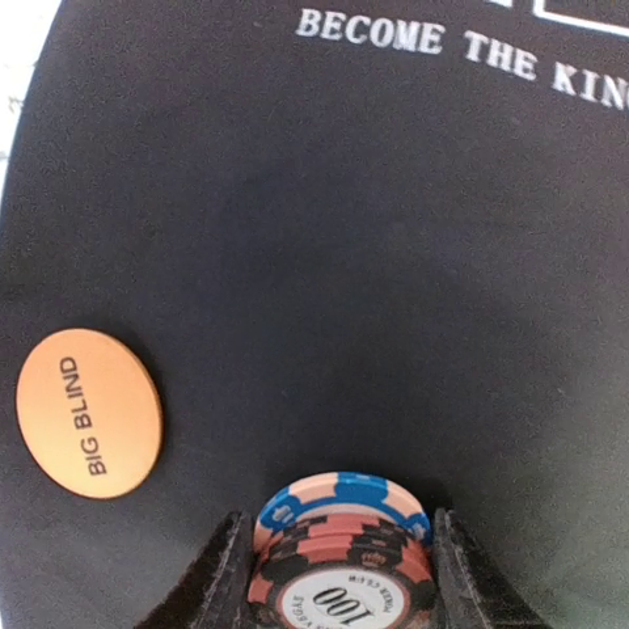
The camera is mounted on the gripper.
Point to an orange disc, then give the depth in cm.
<91, 413>, 10.8 cm
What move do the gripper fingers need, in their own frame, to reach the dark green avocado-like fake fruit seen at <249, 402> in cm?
No dark green avocado-like fake fruit visible
